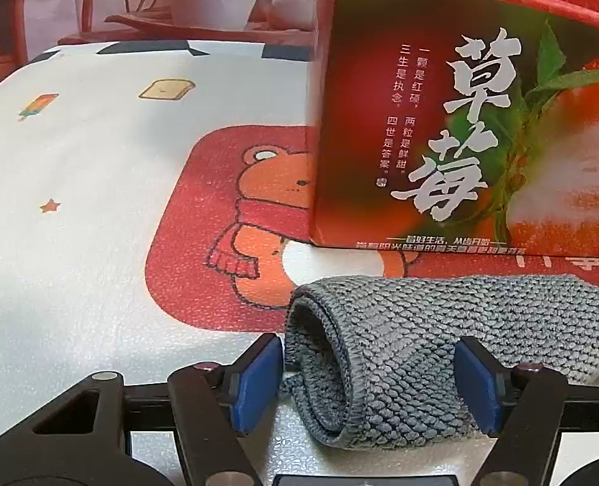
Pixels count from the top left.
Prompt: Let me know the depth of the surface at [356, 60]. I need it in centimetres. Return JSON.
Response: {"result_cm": 16.0}

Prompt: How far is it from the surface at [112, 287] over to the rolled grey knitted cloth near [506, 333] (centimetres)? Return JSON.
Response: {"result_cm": 16.2}

